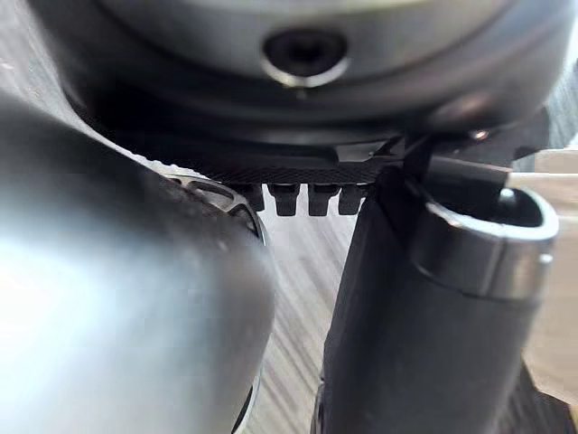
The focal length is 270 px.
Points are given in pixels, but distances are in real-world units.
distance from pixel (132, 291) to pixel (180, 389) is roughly 2.9 cm
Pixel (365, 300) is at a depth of 6.1 cm.
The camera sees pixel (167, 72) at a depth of 4.7 cm.
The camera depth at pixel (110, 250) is 6.1 cm.
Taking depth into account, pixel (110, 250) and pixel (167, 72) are 4.0 cm apart.
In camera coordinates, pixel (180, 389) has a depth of 7.0 cm.
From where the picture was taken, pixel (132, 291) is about 6.3 cm away.
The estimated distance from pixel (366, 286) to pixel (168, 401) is 5.7 cm.
